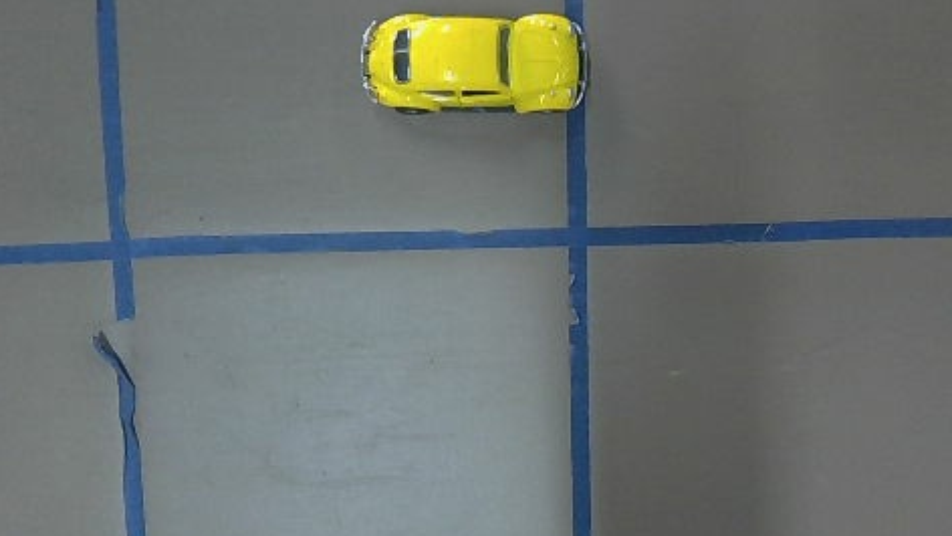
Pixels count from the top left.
How much length does the car have in centimetres? Reply in plain English.
At its longest, the car measures roughly 11.1 centimeters.
I'd like to know the width of the car. Report lengths in centimetres. Reply in plain English.
For the car, the width is 4.3 centimeters.
Guess how far the car is from the lens. Report lengths in centimetres. Reply in plain English.
The z-distance from the camera to the car is 44.9 centimeters.
